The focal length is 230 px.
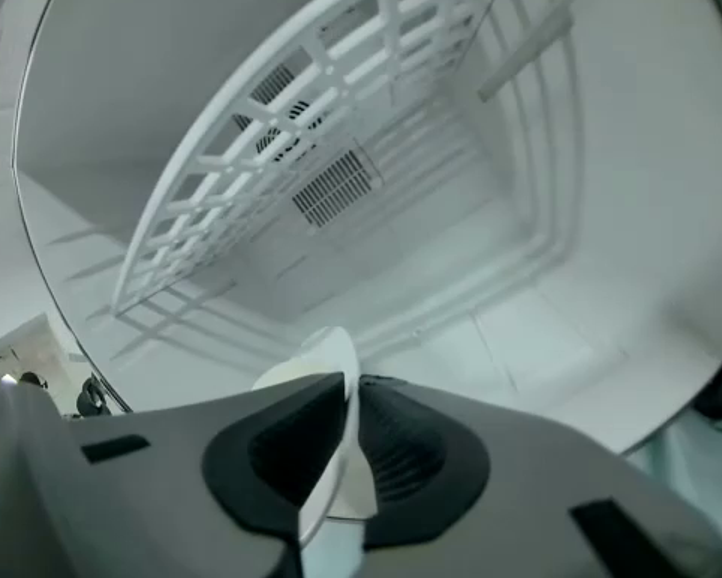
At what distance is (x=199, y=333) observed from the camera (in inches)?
8.09

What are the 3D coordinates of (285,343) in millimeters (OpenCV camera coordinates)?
(-105, 78, 305)

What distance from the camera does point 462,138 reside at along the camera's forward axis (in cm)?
18.1

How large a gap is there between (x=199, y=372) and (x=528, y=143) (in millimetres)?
357

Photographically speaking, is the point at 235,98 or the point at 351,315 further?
the point at 351,315

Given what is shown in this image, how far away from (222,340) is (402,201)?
0.806 feet

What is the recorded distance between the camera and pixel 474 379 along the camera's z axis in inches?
6.39

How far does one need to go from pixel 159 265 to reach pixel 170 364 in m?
0.10

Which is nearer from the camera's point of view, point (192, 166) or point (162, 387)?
point (192, 166)

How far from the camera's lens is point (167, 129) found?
17.9 cm

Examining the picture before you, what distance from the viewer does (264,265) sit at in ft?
0.91

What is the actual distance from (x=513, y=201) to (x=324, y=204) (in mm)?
200

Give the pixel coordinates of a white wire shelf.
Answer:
(319, 108)

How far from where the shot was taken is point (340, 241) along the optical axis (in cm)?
24.9

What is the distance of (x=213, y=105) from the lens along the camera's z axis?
0.182 feet

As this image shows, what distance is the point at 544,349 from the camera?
141mm

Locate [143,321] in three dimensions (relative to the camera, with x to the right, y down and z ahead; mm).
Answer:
(-198, 35, 157)

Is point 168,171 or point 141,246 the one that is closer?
point 168,171
